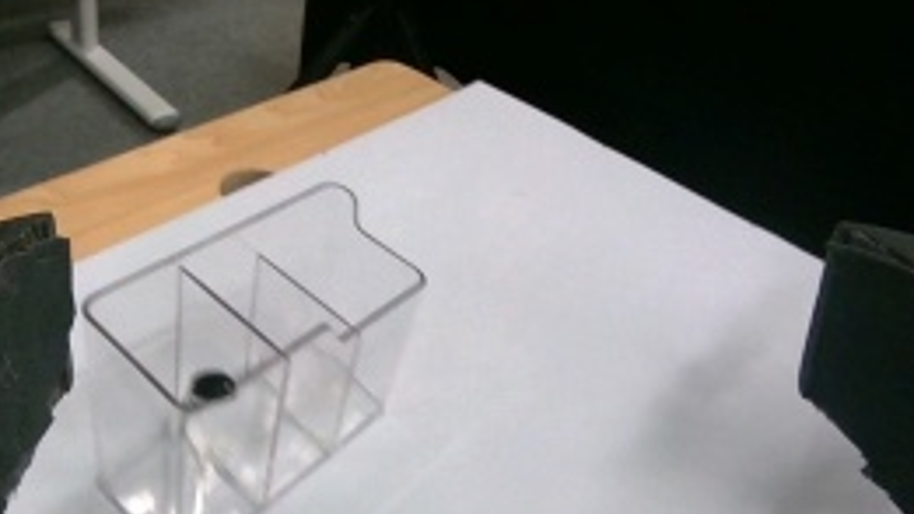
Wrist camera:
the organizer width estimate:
14.4 cm
